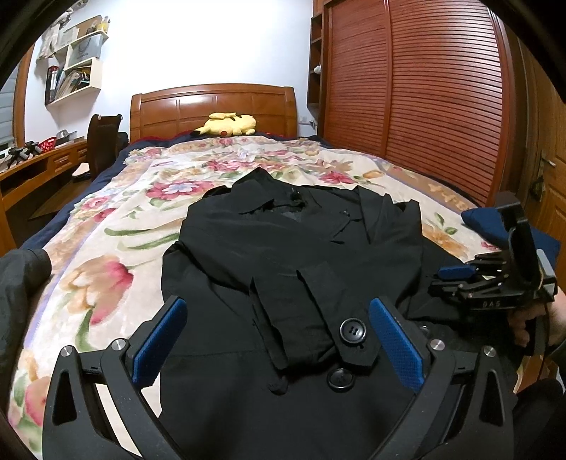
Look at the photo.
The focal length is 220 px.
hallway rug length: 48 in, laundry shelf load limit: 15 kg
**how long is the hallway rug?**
The hallway rug is 48 in long.

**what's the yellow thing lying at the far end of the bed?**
It looks like a plush toy.

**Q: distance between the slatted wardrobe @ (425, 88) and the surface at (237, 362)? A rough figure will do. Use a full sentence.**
The Euclidean distance from the slatted wardrobe @ (425, 88) to the surface at (237, 362) measures 104 cm.

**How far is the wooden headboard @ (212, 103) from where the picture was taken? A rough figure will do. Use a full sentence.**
The picture puts the wooden headboard @ (212, 103) at a depth of 123 cm.

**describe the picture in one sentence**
A black garment with large buttons is spread out on a bed with a floral cover, with gripper jaws in the foreground and a hand at the right holding another gripper-like device.

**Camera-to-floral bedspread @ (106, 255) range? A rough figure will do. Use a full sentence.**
The floral bedspread @ (106, 255) sits 25 cm from the camera.

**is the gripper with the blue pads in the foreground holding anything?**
no, nothing between its jaws

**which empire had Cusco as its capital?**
the Inca Empire

